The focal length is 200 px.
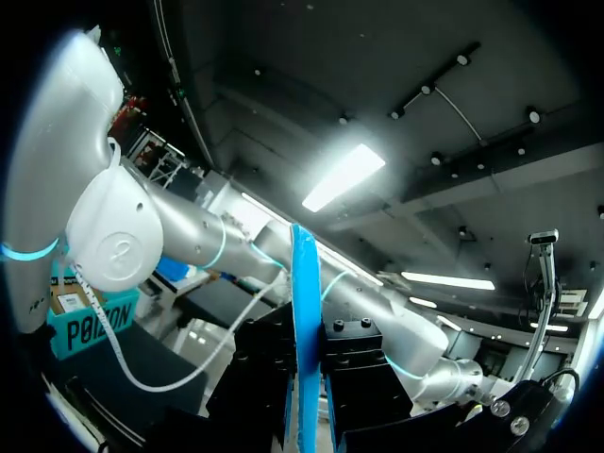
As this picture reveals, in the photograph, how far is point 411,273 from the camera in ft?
13.64

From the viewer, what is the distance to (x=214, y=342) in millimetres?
1001

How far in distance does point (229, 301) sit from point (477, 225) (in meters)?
3.43

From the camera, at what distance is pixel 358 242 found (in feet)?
16.46

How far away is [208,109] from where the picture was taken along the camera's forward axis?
308.6 centimetres

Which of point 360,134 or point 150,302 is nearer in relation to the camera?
point 150,302

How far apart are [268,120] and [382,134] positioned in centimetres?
189.4

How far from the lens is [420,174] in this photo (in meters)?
2.21

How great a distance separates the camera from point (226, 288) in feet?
6.85

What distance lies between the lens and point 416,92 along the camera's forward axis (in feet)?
4.23

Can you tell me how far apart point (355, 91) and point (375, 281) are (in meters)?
4.75

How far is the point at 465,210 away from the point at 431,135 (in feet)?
4.35

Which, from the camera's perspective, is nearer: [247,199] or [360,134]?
[360,134]

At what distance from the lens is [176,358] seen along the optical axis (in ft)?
1.70

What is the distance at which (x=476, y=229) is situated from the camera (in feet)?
7.58

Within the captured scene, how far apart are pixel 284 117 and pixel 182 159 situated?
3305 mm

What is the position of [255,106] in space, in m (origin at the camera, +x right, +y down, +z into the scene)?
(-0.852, -2.041, 2.672)

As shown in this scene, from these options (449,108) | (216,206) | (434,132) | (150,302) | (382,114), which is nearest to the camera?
(449,108)

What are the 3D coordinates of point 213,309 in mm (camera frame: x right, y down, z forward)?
(-693, 561, 1274)

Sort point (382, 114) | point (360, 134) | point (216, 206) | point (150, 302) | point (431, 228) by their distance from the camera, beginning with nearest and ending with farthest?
point (150, 302)
point (382, 114)
point (360, 134)
point (431, 228)
point (216, 206)

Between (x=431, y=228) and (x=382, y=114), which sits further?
(x=431, y=228)

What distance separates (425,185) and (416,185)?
0.662 feet

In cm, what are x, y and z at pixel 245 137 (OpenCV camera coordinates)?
(-129.5, -198.4, 367.6)
